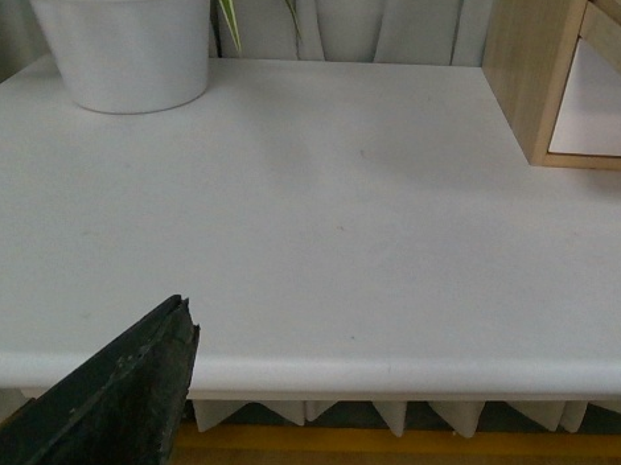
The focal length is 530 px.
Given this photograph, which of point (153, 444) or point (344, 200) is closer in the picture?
point (153, 444)

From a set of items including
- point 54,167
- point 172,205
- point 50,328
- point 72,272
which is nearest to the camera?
point 50,328

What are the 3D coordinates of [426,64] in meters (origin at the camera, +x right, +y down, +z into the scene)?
(0.152, -0.222, 0.676)

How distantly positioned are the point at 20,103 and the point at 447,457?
0.977 metres

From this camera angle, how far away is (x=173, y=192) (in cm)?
42.5

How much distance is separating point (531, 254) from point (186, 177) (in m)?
0.276

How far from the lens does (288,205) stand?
0.406 meters

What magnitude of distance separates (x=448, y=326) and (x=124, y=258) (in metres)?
0.211

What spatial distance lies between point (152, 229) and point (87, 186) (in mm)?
89

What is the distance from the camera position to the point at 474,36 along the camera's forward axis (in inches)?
25.19

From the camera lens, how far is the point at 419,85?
618 mm

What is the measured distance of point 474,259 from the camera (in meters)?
0.348

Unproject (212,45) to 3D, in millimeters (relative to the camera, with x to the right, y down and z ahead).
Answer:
(-127, -243, 687)

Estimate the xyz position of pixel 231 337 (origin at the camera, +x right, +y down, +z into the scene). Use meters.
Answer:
(-0.042, 0.057, 0.295)

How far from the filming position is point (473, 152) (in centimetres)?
47.8

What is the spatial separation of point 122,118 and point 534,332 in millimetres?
438

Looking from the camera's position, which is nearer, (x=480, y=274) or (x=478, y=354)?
(x=478, y=354)

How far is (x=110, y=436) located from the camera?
0.075 metres

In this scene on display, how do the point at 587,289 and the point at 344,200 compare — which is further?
the point at 344,200

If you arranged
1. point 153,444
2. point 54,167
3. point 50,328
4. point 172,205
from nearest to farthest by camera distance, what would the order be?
1. point 153,444
2. point 50,328
3. point 172,205
4. point 54,167

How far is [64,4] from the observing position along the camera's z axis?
0.457 meters

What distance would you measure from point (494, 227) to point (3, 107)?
1.676ft

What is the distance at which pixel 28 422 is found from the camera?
0.070m
